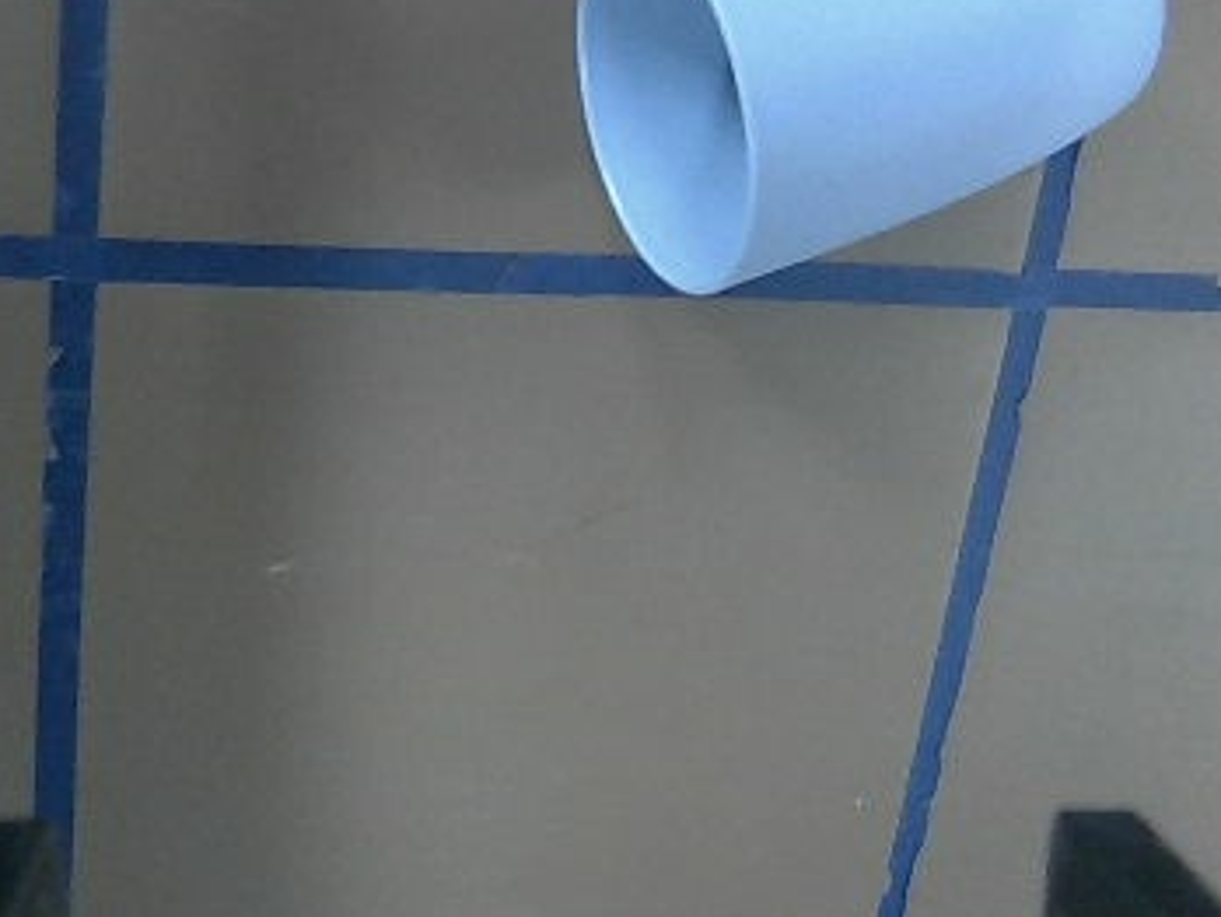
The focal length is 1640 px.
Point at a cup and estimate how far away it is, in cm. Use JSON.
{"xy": [813, 61], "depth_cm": 30.3}
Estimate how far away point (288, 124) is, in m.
0.353
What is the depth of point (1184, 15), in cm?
39.6
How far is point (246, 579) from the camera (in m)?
0.386
